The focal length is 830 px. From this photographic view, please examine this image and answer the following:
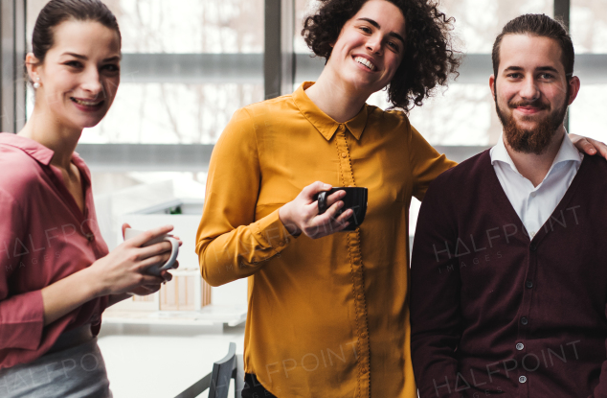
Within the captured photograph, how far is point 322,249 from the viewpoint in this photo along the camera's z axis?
68.2 inches

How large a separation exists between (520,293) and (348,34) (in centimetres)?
65

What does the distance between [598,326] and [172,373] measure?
153 centimetres

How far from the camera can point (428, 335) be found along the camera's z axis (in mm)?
1730

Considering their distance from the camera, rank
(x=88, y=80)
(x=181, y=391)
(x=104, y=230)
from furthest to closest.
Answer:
(x=104, y=230) → (x=181, y=391) → (x=88, y=80)

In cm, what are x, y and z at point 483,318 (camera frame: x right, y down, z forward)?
(37, 25, 168)

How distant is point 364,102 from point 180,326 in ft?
5.91

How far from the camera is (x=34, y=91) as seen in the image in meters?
1.58

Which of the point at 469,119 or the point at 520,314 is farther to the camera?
the point at 469,119

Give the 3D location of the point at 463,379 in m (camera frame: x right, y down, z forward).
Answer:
(0.33, 0.37, 1.70)

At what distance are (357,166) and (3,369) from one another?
2.52 ft

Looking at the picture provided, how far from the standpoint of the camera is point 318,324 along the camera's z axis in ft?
5.63

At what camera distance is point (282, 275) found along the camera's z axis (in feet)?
5.75

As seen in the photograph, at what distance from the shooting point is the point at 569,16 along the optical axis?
393cm

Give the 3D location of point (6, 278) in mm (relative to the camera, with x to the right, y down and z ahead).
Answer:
(-464, 125, 1406)

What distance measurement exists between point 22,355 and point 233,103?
3.13 metres

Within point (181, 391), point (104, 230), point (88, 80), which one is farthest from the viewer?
point (104, 230)

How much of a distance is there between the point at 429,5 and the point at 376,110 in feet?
0.97

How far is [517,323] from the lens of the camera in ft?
5.40

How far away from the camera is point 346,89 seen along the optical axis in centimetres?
175

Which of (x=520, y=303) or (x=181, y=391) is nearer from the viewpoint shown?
(x=520, y=303)

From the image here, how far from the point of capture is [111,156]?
15.1ft
